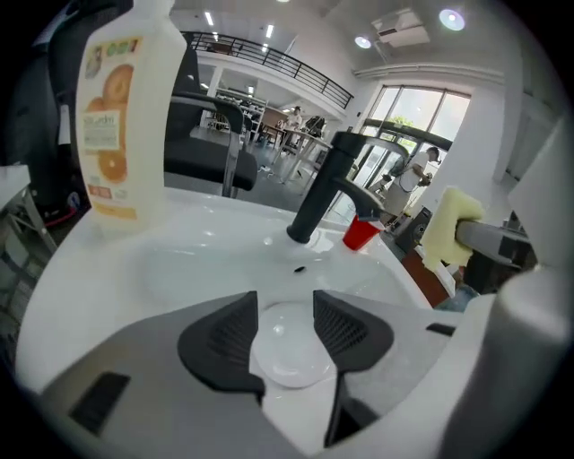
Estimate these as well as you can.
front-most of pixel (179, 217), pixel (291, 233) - Pixel (179, 217)
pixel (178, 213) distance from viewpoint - 0.163 m
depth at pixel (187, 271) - 0.124 m
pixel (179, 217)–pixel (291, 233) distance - 0.173 m
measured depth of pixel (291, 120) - 3.604 m
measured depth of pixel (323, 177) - 0.175 m
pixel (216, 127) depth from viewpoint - 4.107 m
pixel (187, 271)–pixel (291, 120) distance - 4.843 m
